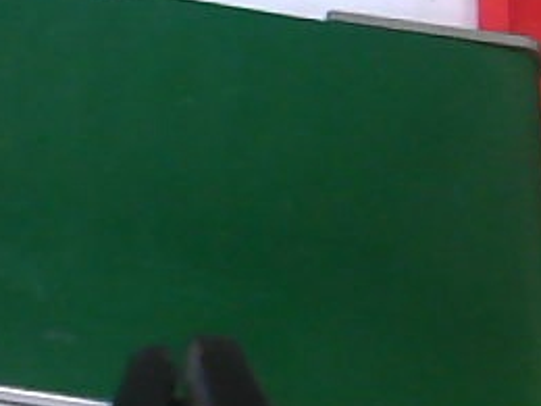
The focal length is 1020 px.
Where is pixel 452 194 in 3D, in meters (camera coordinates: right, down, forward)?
(0.057, -0.003, 0.330)

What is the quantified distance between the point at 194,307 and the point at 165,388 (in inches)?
7.72

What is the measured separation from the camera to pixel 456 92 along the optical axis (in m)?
0.35

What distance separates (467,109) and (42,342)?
0.525 ft

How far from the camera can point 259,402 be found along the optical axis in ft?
0.33

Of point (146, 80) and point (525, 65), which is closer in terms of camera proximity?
point (146, 80)

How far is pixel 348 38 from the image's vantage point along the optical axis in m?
0.35

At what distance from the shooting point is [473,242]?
322 millimetres

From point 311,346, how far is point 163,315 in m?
0.04

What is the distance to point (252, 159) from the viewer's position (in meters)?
0.33

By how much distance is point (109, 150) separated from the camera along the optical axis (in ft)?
1.04

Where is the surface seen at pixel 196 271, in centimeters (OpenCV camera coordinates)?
(-2.2, 2.0, 30.2)

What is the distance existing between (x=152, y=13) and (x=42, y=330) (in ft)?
0.40

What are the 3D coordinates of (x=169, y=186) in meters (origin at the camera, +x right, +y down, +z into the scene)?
(-0.031, -0.005, 0.315)

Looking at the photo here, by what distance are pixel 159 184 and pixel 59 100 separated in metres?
0.04

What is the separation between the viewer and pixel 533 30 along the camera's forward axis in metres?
0.47

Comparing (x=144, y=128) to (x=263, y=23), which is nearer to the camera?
(x=144, y=128)

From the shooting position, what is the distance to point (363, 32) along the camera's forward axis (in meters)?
0.36

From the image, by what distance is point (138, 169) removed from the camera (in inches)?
12.45

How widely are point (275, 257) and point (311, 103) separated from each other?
0.193ft
